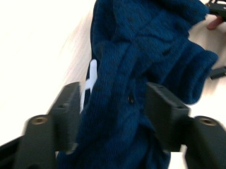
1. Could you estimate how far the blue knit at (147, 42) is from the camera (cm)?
17.3 cm.
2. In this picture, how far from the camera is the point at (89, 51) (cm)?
25.1 cm.
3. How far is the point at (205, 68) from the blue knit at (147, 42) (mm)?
90 mm.
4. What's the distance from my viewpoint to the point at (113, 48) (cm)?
16.7 cm.
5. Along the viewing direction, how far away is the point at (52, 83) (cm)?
22.8 cm.
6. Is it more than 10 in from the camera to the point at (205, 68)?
Nope.
